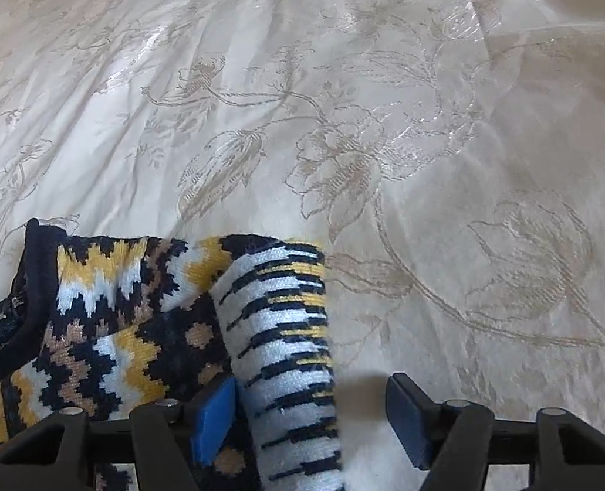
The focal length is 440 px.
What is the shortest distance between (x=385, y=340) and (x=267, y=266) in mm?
48

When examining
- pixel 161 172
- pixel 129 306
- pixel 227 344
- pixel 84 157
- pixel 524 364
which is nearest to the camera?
pixel 524 364

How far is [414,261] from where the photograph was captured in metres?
0.157

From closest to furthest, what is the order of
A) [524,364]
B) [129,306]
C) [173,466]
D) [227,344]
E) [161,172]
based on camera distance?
[173,466] → [524,364] → [227,344] → [129,306] → [161,172]

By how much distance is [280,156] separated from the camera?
21.2cm

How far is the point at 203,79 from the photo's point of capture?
0.918 ft

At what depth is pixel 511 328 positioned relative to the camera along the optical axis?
12.9cm

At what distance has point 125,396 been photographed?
6.51 inches

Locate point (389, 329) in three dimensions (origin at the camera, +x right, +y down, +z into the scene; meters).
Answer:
(0.031, 0.029, 0.149)

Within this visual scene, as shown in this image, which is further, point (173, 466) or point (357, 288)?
point (357, 288)

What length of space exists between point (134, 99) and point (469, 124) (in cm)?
23.7

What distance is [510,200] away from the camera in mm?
151

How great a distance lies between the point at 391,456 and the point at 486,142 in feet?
0.427

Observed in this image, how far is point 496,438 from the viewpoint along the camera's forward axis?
8.1cm

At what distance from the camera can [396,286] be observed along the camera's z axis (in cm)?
15.5

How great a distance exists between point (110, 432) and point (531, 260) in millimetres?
137

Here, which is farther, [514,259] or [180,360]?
[180,360]

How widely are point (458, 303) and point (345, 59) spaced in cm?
16.7

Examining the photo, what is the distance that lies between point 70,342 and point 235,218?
100 millimetres

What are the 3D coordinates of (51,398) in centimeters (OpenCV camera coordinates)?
(-11.7, 6.7, 16.8)

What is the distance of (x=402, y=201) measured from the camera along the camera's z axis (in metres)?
0.171

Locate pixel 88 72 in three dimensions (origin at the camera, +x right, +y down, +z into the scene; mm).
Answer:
(-209, -174, 370)

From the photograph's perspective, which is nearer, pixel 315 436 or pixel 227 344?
pixel 315 436
